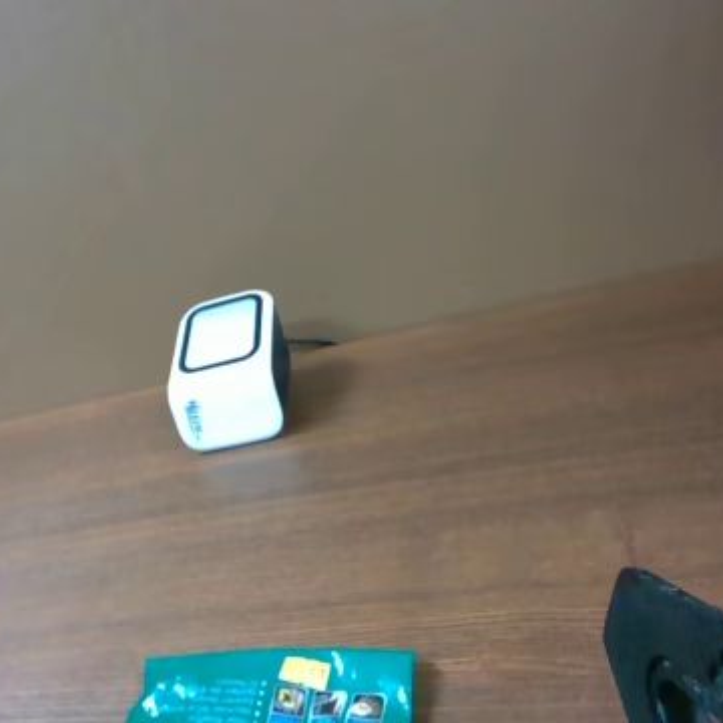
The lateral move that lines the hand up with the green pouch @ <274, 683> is 9 mm left.
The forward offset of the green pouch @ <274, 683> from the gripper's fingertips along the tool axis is 127 mm.
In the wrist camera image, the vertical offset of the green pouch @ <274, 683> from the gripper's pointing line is 175 mm down.
